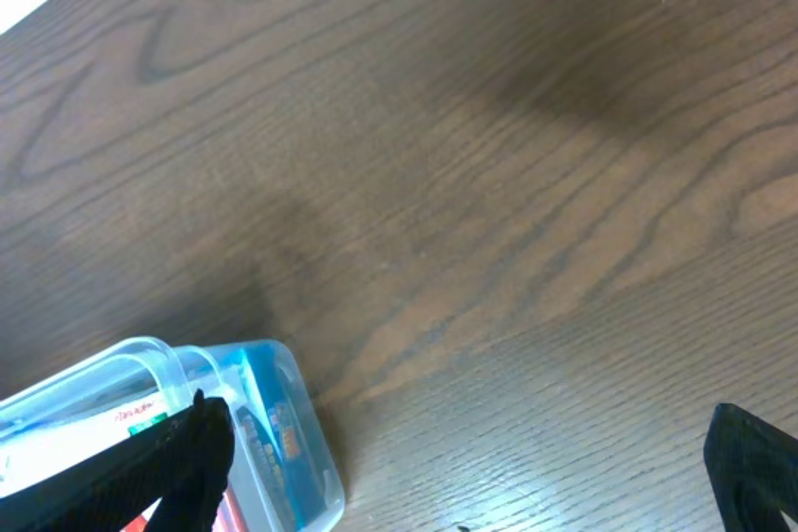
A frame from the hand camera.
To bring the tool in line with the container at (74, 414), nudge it left.
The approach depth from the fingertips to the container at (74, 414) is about 10.0 cm.
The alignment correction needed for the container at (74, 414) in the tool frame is 18.6 cm left and 8.6 cm down.
